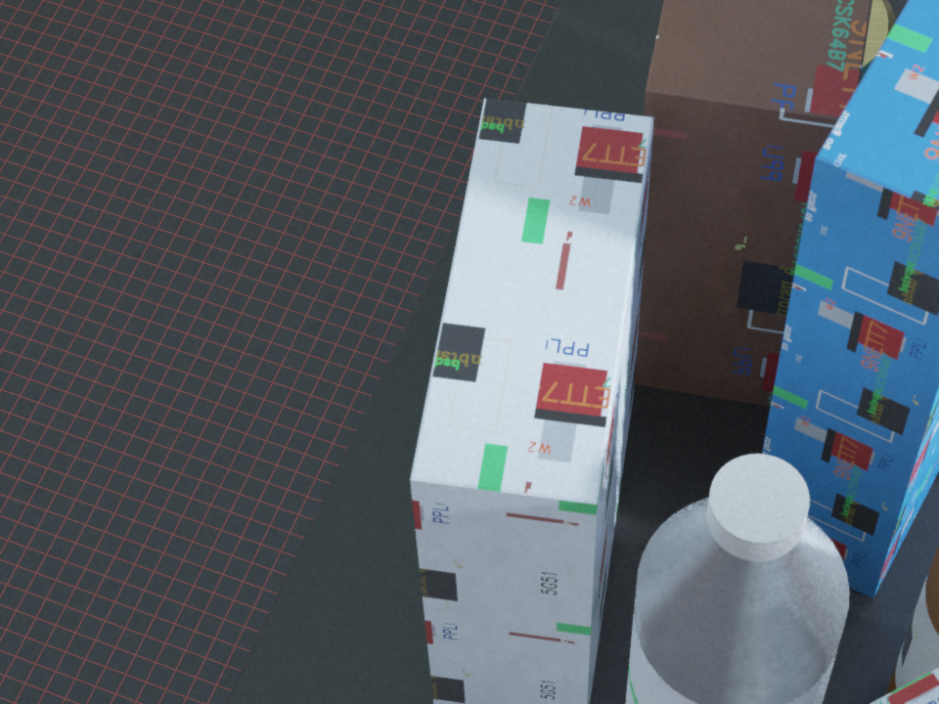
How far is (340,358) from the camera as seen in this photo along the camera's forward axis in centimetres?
190.1

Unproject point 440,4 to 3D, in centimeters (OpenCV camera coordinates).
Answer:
(-2.6, -31.9, 208.9)

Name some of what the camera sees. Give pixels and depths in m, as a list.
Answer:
- box (531,404): 0.725 m

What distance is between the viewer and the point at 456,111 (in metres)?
2.026

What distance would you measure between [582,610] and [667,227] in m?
0.156

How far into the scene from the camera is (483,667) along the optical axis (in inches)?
32.92

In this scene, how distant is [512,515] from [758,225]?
0.176m

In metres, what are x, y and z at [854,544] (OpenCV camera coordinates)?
(0.148, 0.074, 0.874)

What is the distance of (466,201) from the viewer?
76.6cm

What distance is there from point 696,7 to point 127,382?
116.4 cm

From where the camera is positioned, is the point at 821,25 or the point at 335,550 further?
the point at 335,550

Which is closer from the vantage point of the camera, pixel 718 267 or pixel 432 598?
pixel 432 598

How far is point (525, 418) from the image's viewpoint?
72.3 centimetres

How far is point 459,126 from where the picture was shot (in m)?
2.018

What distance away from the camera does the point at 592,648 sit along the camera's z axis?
32.76 inches

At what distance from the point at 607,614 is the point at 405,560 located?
0.277 ft

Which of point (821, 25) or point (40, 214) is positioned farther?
point (40, 214)

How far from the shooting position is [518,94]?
1.034 metres
